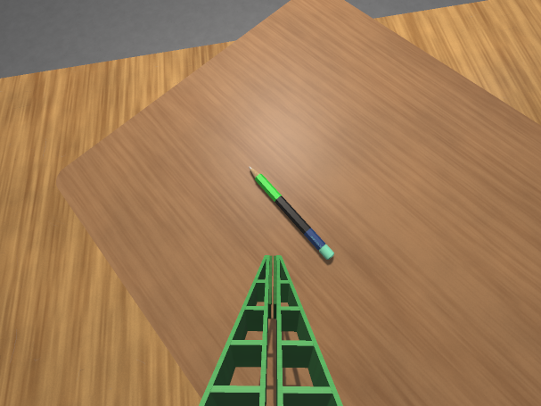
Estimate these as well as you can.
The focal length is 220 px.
- How far into the scene is the pencil @ (292, 215), counting from the camera? (in cm)
- Around 17.5cm.
- Quick one: depth of the surface at (130, 10)? (in cm)
- Around 164.3cm.
- Work out whether the surface at (201, 156) or the surface at (323, 236) is the more distant one.
- The surface at (201, 156).
